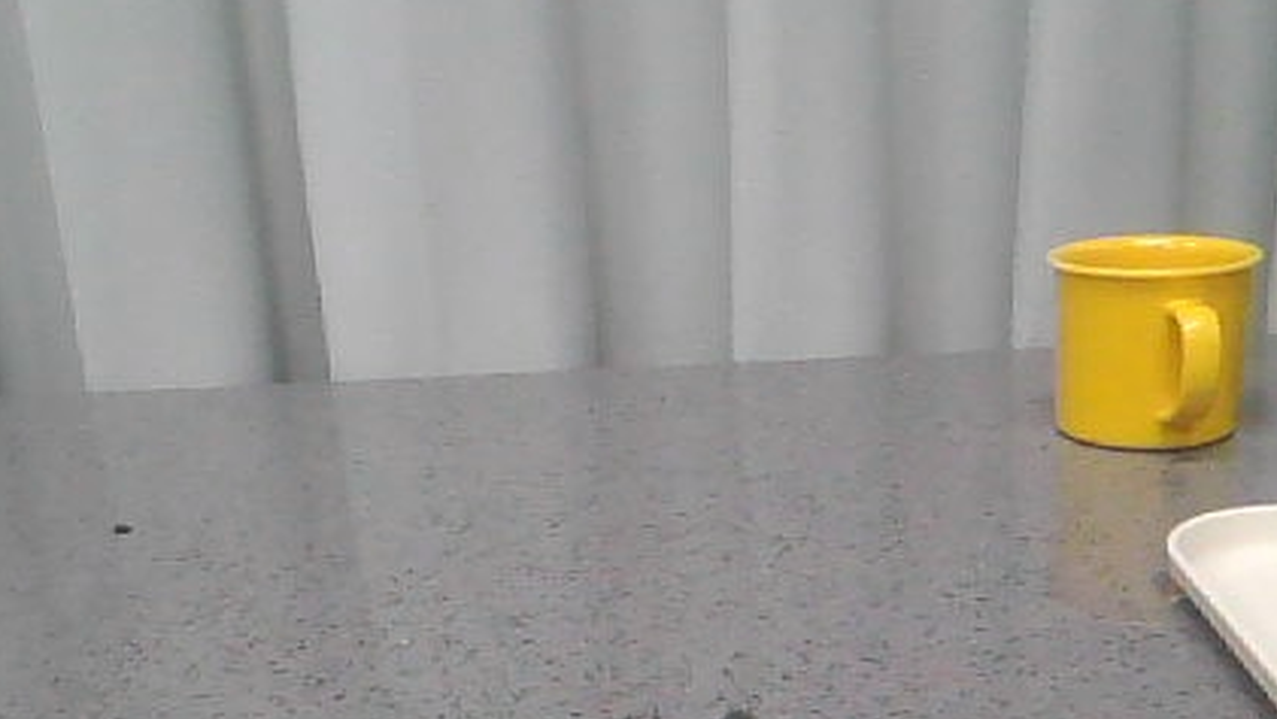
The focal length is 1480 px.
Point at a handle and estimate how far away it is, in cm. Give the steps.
Pixel: (1199, 335)
Edge pixels: (1186, 427), (1196, 300)
Size in the image = √((1196 − 1186)² + (427 − 300)²) = 127 px
Physical size ≈ 4.7 cm
Distance = focal length × physical size ÷ size in the image = 1480 × 4.7 ÷ 127 = 54.8 cm
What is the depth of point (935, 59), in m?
0.69
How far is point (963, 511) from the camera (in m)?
0.50
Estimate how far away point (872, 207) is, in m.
0.70
